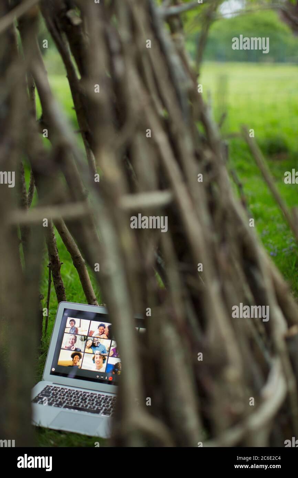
### Which is largest, the laptop trackpad or the laptop at (80, 372)?
laptop

### What's the laptop screen's width in metres?
0.25

### What's the camera's distance to the laptop trackpad in metres?
1.54

### From the camera's point of view, is the laptop keyboard or the twig at (48, 301) farther away?
twig

